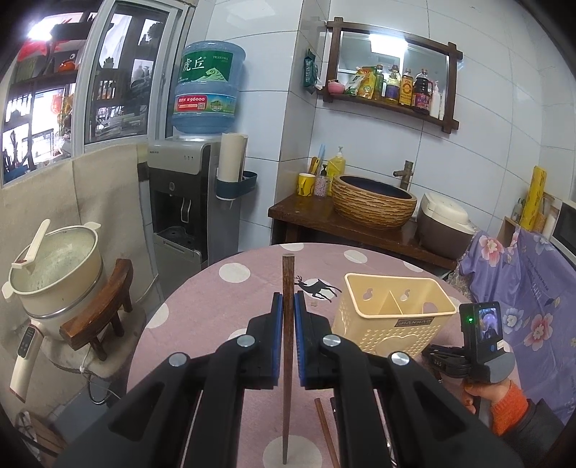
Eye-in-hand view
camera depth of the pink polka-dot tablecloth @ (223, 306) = 384 mm
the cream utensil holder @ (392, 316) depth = 195 mm
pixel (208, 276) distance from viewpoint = 453 mm
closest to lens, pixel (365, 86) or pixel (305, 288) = pixel (305, 288)
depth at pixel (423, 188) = 1026 mm
